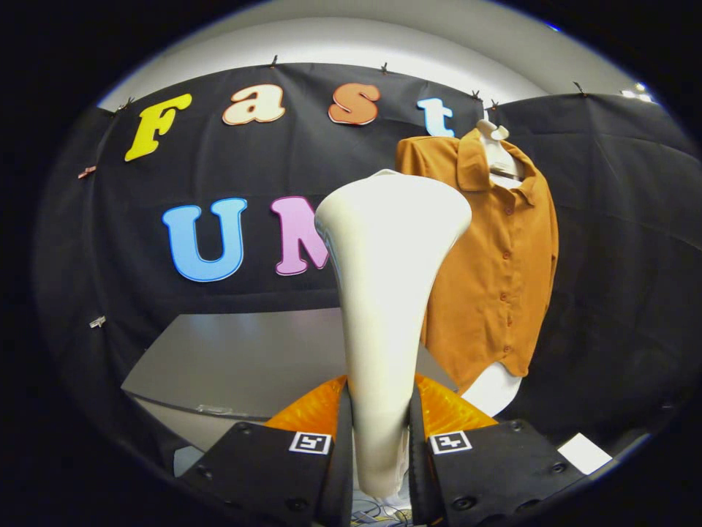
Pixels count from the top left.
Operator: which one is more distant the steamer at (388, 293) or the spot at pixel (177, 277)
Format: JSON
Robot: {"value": "spot at pixel (177, 277)"}
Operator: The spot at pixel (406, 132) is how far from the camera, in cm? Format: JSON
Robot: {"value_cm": 85.7}
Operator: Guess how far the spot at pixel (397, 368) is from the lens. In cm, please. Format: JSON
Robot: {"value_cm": 10.4}
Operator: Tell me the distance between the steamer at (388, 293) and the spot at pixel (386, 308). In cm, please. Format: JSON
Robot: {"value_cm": 0.8}
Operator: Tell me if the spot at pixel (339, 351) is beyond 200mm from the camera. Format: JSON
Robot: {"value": true}
